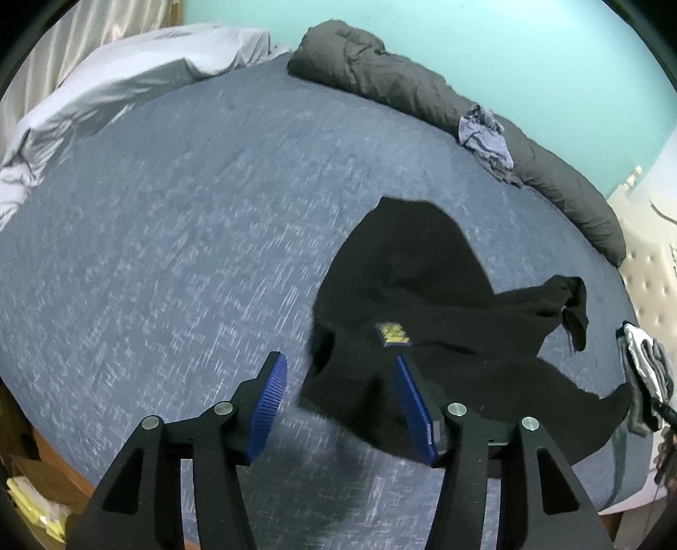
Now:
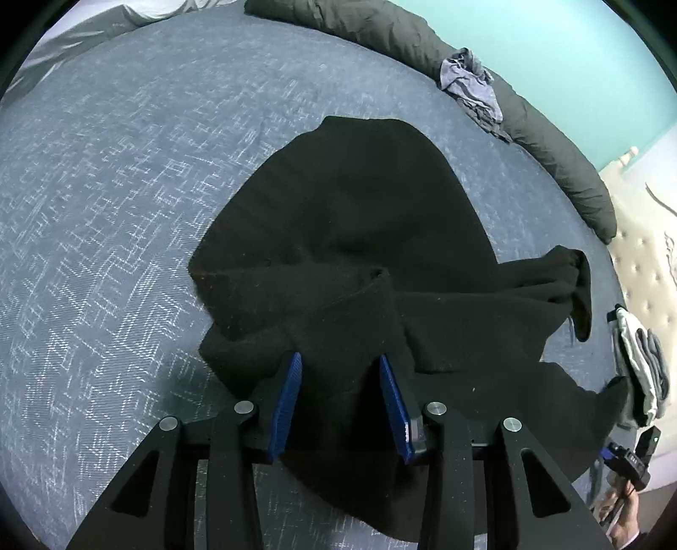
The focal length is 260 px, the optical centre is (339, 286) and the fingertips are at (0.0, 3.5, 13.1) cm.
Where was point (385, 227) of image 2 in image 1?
[421, 273]
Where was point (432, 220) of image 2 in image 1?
[449, 267]
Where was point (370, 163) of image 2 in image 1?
[411, 232]
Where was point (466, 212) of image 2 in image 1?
[470, 260]
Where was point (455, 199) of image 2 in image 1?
[463, 252]
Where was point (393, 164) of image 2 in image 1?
[424, 232]
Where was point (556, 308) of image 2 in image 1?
[545, 320]
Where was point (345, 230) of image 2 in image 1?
[399, 277]
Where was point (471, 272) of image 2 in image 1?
[476, 297]
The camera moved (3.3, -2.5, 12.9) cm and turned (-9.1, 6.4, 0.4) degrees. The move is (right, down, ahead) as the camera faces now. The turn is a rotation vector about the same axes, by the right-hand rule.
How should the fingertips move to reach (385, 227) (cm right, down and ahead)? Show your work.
In image 1: (421, 273)
Lens distortion: small
With the camera's turn undone = (421, 273) rotated by (9.1, -6.4, -0.4) degrees = (391, 231)
Shift in x = 391 - 385 = 6 px, too small to triangulate
Depth by eye ≈ 18.8 cm
Right of the camera ≈ 3.5 cm
Down from the camera ≈ -4.4 cm
From the fingertips = (right, down, depth) - fingertips = (3.5, -4.4, 18.8) - (0.0, 3.5, 13.1) = (3.5, -7.9, 5.7) cm
Would closing now pinch that exact spot? no
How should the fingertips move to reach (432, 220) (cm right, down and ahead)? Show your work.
In image 1: (449, 267)
Lens distortion: too large to triangulate
Depth by eye ≈ 20.0 cm
Right of the camera ≈ 7.7 cm
Down from the camera ≈ -5.5 cm
From the fingertips = (right, down, depth) - fingertips = (7.7, -5.5, 20.0) - (0.0, 3.5, 13.1) = (7.7, -9.0, 6.9) cm
Would closing now pinch that exact spot? no
